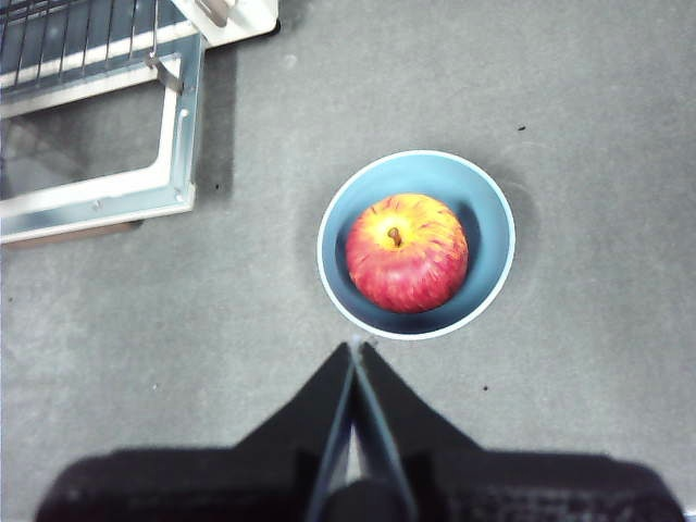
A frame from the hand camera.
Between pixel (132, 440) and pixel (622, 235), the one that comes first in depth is pixel (622, 235).
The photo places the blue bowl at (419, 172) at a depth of 0.33 m.
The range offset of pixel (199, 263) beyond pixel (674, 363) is 0.11 m.
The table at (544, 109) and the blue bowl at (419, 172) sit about 0.11 m from each other.
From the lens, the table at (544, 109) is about 0.36 m away.
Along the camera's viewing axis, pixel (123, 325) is 0.40 m out.
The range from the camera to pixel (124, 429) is 0.38 m.
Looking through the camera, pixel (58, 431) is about 0.39 m away.
